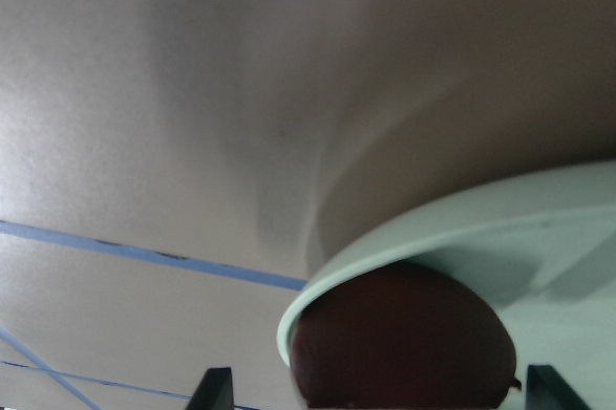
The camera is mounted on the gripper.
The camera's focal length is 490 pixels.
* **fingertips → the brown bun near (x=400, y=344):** 0.042 m.
